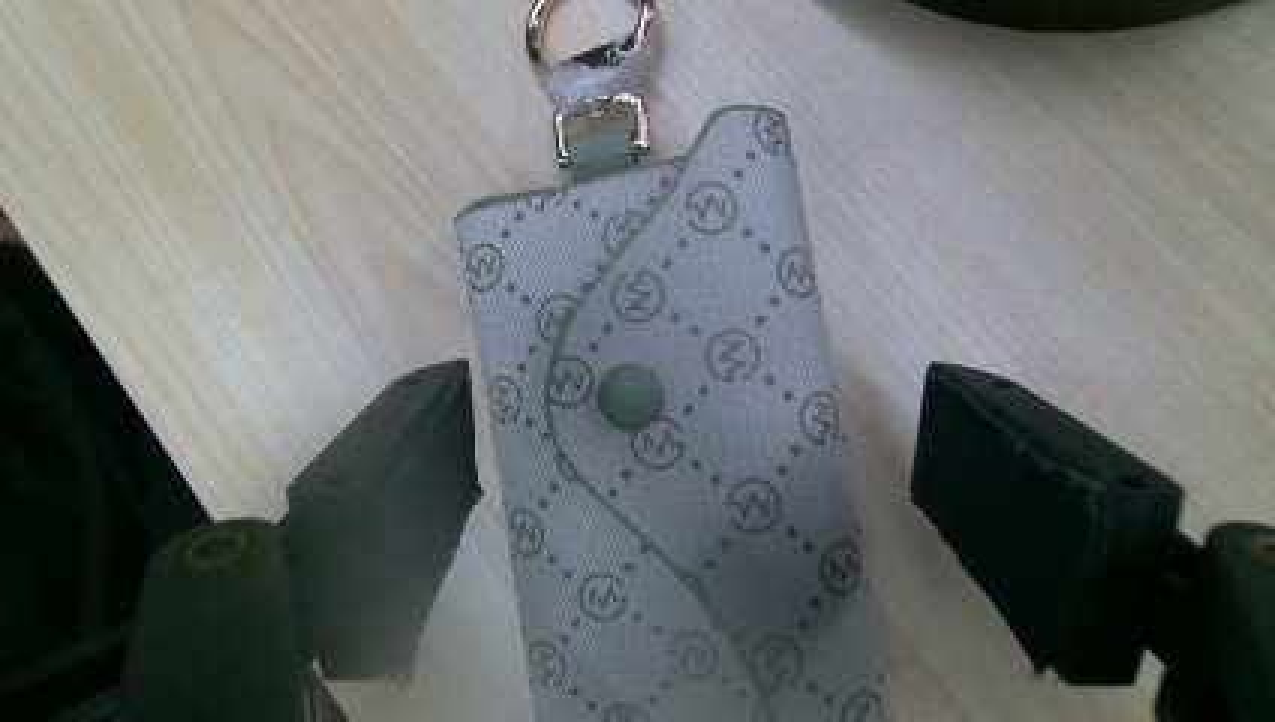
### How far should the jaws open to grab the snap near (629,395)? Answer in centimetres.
About 1.0 centimetres.

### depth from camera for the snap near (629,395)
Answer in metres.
Estimated at 0.106 metres.

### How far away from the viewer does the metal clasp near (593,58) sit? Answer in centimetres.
Looks like 12.6 centimetres.

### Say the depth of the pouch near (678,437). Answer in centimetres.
About 10.7 centimetres.

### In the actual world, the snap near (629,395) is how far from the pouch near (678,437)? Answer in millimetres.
Roughly 11 millimetres.

